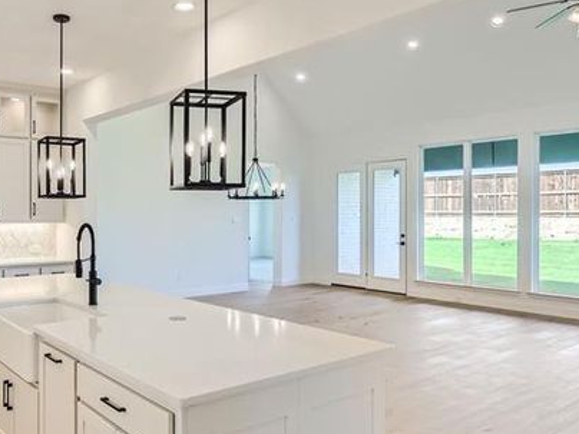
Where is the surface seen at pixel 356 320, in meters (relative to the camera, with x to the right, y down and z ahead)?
(0.80, 1.38, 7.56)

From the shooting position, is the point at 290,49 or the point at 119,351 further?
the point at 290,49

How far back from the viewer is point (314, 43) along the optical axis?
353 centimetres

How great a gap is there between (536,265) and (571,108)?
7.24ft

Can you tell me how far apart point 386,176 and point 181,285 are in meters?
4.13

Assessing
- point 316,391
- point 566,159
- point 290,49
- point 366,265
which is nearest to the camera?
point 316,391

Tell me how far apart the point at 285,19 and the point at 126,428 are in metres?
2.86

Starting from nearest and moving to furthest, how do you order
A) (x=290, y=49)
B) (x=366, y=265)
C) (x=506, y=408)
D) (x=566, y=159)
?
(x=290, y=49), (x=506, y=408), (x=566, y=159), (x=366, y=265)

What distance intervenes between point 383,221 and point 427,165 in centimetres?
121

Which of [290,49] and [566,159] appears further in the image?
[566,159]

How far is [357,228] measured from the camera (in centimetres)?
1051

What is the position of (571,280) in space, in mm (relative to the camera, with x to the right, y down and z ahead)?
(3698, 866, 8424)

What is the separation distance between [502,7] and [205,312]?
5561 mm

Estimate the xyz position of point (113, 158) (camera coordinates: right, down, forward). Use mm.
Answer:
(-2568, -857, 7447)

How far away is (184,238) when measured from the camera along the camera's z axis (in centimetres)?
870

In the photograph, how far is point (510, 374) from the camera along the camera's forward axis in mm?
5304

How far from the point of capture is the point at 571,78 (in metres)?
7.84

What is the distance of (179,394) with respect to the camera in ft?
5.15

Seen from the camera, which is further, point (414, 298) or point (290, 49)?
point (414, 298)

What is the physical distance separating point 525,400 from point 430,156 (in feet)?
18.7

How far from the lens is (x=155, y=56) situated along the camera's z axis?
483 cm

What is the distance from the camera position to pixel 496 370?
5.42 m

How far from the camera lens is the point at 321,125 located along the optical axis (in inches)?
419
